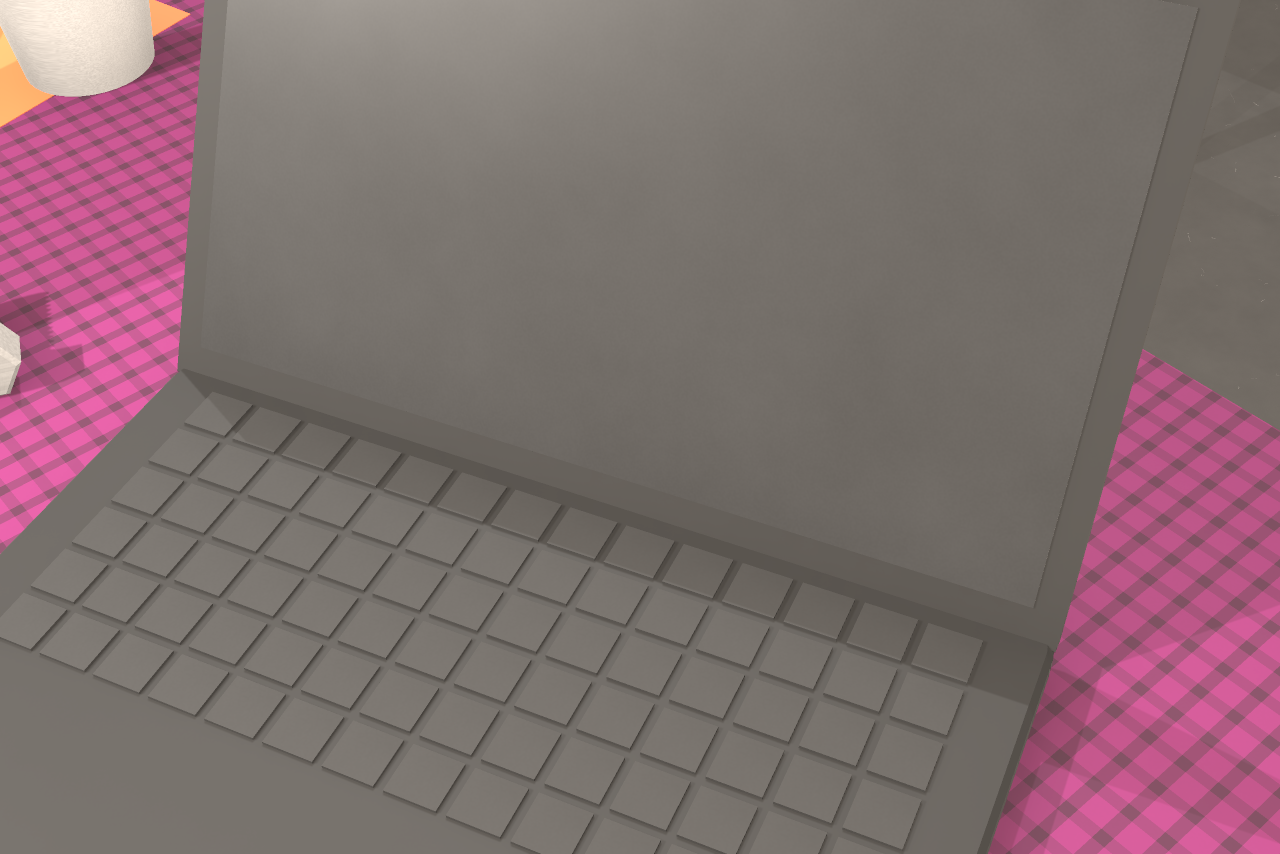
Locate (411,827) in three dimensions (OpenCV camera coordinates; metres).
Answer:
(-0.059, 0.104, 0.420)

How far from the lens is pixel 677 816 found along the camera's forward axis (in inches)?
16.55

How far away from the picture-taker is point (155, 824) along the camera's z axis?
42.2 cm

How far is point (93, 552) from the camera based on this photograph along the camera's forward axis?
492 millimetres

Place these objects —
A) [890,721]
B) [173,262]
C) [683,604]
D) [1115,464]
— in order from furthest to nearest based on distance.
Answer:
1. [173,262]
2. [1115,464]
3. [683,604]
4. [890,721]

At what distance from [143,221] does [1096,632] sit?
0.388 meters

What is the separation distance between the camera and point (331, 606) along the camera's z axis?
0.473m

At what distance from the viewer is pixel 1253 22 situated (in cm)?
193.5

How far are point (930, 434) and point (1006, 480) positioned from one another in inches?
0.96

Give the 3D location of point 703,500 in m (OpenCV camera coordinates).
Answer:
(0.019, 0.022, 0.487)

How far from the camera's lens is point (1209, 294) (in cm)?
157.5

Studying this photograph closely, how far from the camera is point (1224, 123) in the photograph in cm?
178.4

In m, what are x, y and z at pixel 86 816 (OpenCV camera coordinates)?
(-0.145, 0.102, 0.425)

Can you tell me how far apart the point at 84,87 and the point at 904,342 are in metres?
0.413

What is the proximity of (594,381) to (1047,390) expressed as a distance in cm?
13.5

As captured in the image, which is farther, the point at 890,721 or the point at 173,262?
the point at 173,262

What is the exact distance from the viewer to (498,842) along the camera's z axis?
0.416 meters

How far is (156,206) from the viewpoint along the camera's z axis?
2.097 feet

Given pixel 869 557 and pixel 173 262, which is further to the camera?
pixel 173 262

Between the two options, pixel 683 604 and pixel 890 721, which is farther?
pixel 683 604

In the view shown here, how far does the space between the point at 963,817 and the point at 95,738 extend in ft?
0.765

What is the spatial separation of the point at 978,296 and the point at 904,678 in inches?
4.22

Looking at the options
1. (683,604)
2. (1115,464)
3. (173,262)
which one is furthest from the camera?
(173,262)
